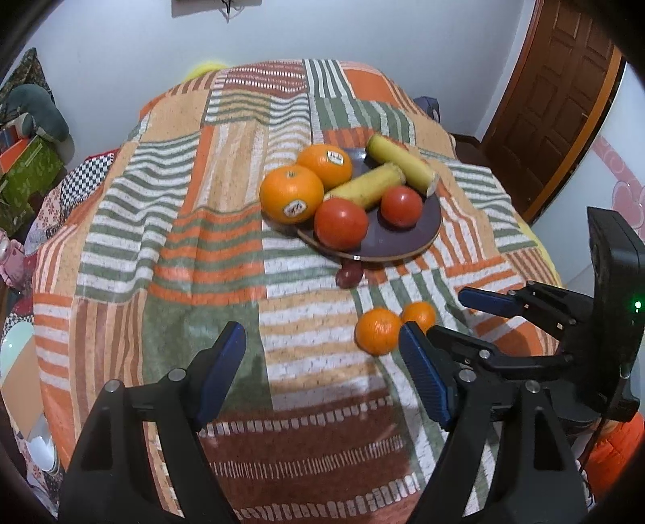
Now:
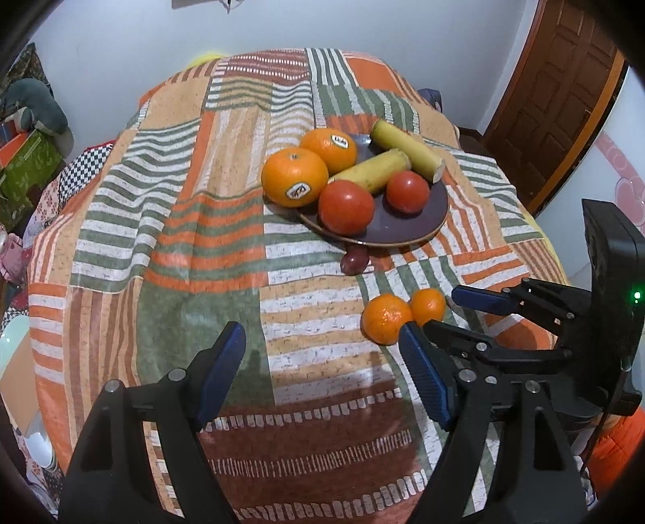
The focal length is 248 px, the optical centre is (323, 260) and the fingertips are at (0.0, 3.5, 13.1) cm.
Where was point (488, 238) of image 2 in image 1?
[481, 249]
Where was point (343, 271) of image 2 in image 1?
[338, 284]
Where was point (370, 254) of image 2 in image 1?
[364, 268]
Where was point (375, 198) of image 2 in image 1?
[369, 213]
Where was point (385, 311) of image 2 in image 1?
[377, 324]
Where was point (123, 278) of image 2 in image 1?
[127, 290]
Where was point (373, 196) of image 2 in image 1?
[368, 211]
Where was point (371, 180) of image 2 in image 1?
[366, 195]
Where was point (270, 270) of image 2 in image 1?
[269, 284]
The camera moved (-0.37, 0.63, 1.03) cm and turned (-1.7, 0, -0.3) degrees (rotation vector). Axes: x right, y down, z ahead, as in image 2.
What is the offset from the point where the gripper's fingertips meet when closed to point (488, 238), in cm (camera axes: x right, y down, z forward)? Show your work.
Match in image 1: (481, 249)
Lens distortion: too large to triangulate
Estimated depth ~ 26.0 cm
Right of the camera ~ 20.7 cm
Down from the camera ~ -2.8 cm
From the fingertips = (right, down, depth) - fingertips = (20.7, -2.8, 26.0) - (0.0, 3.5, 13.1) = (20.7, -6.3, 12.9) cm
Would the fingertips close on that exact spot? no
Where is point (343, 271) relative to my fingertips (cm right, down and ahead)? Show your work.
Match in image 1: (338, 284)
Lens distortion: small
Without the rotation = (338, 284) rotated by (1.7, 0, 0.3) degrees = (338, 277)
Parallax in y = 277 - 271 = 6 px, too small to triangulate
Estimated depth ~ 21.4 cm
Right of the camera = (x - centre x) * depth / focal length = (343 - 323) * 21.4 / 248 = 1.7 cm
Down from the camera = (y - centre y) * depth / focal length = (271 - 260) * 21.4 / 248 = 0.9 cm
From the fingertips = (right, down, depth) - fingertips = (1.7, 0.9, 21.4) - (0.0, 3.5, 13.1) = (1.7, -2.6, 8.3) cm
Would the fingertips close on that exact spot? no
